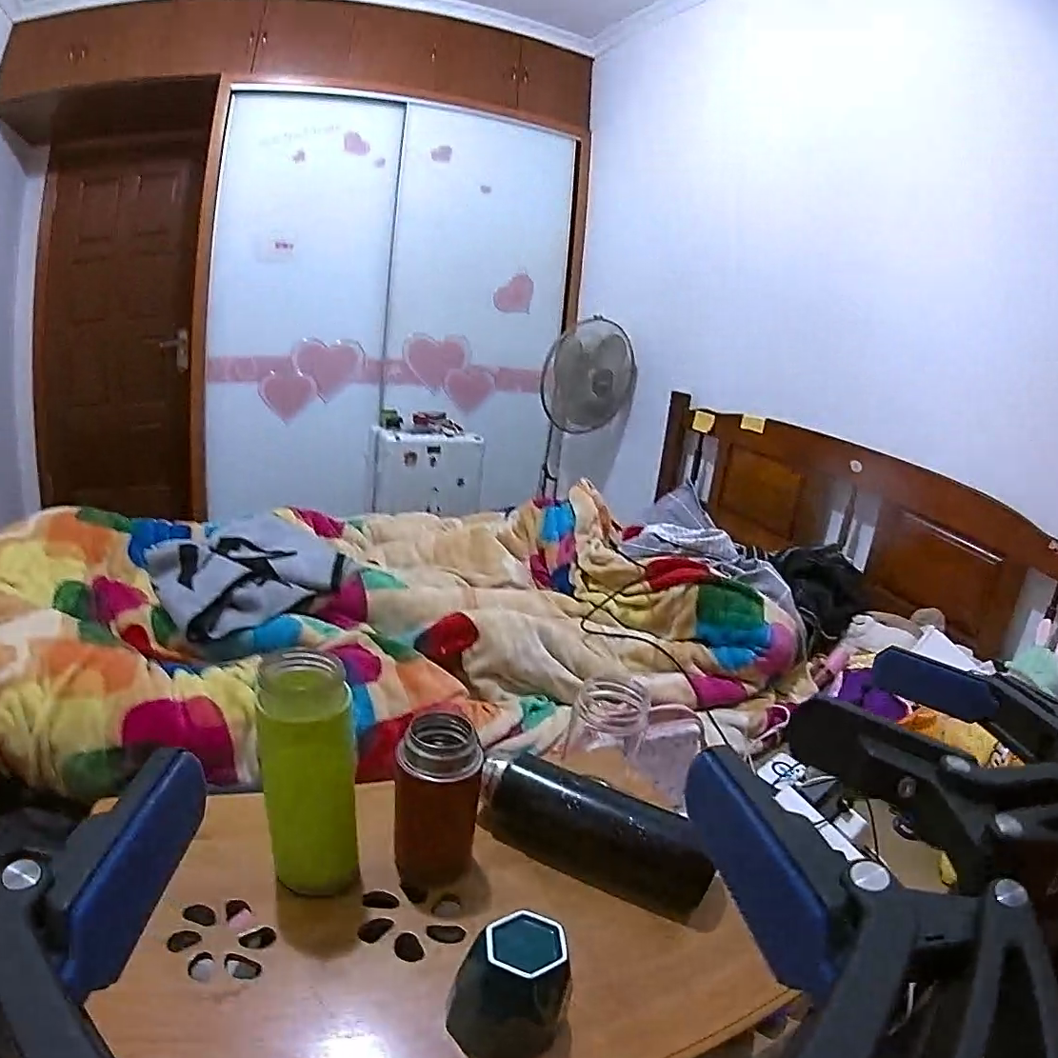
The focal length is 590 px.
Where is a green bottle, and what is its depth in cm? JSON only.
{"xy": [307, 775], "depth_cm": 33.3}
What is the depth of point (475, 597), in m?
0.99
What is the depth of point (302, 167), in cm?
173.7
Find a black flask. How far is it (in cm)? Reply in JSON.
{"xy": [600, 832], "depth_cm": 39.6}
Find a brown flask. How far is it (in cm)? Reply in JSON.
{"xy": [438, 799], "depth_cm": 36.3}
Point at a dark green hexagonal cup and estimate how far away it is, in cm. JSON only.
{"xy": [511, 985], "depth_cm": 24.1}
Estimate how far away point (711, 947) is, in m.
0.34
